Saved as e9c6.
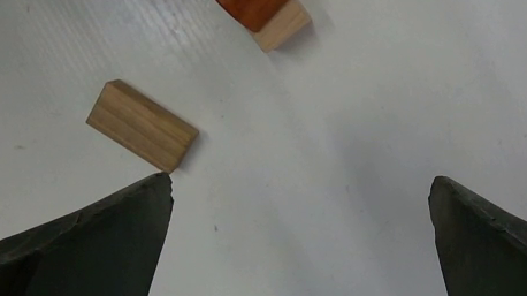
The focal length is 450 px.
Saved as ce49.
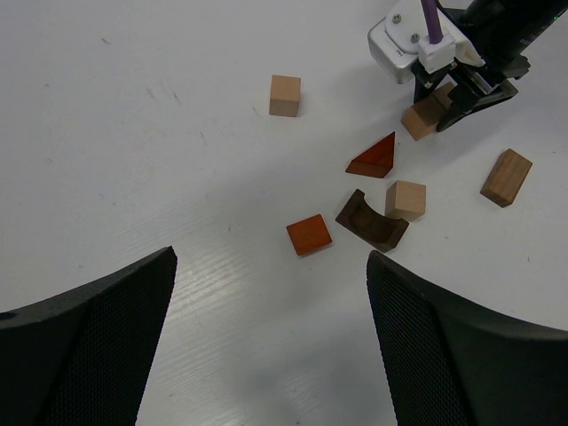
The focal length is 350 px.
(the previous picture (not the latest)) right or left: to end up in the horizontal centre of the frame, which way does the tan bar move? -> Right
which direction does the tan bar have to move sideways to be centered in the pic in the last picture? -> Left
